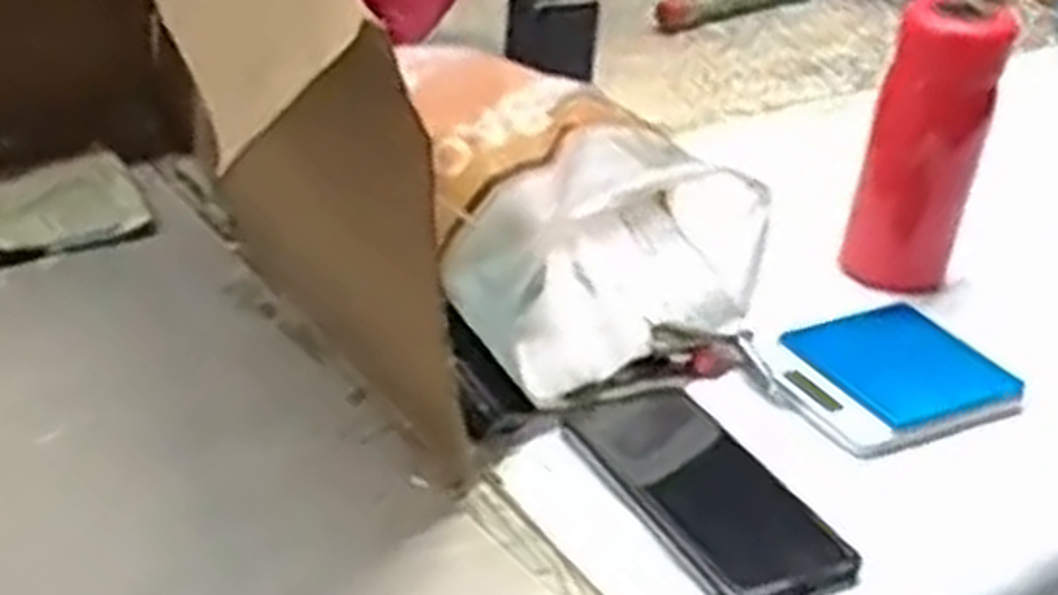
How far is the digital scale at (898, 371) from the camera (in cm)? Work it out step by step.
Endpoints: (738, 338), (1023, 400)
Real size ≈ 16.8 cm
Size in pixels = √((1023 − 738)² + (400 − 338)²) = 292 px
Focal length ≈ 1330 px
Depth = focal length × real size / size in pixels = 1330 × 16.8 / 292 = 76.5 cm
